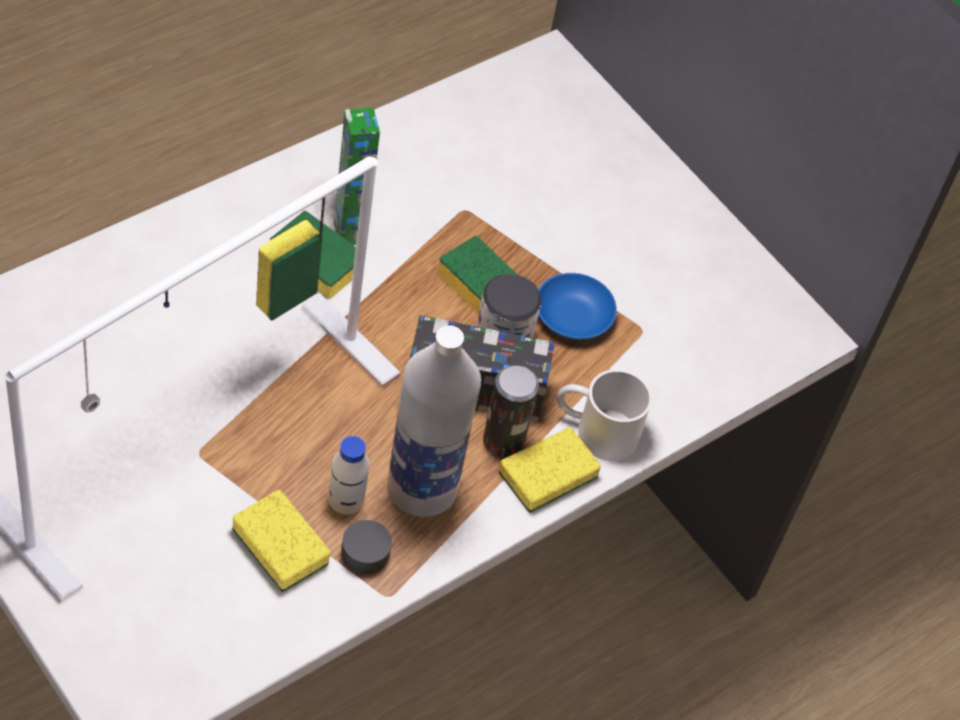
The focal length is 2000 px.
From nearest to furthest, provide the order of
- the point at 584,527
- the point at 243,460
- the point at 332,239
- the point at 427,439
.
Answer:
1. the point at 427,439
2. the point at 243,460
3. the point at 332,239
4. the point at 584,527

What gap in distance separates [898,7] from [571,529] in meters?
1.21

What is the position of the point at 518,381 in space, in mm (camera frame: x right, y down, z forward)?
(46, 26, 2404)

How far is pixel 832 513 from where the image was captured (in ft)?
10.95

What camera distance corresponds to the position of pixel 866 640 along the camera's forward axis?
320.4 cm

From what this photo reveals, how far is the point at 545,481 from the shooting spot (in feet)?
8.05

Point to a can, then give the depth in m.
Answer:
(510,411), 2.410 m

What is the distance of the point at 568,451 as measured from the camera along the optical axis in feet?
8.14

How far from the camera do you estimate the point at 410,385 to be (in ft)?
7.39

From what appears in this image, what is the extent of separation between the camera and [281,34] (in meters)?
3.83

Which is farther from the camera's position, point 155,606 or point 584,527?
point 584,527

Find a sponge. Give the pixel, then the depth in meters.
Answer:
(549, 469), 2.463 meters

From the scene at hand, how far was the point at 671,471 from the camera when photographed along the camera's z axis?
10.626 ft

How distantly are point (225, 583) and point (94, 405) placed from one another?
28.5 centimetres

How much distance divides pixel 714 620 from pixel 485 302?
92.0 cm

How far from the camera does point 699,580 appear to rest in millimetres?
3231

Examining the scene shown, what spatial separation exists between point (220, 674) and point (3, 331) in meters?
0.55

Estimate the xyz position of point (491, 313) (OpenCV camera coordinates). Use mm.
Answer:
(14, -58, 2498)

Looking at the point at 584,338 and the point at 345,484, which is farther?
the point at 584,338
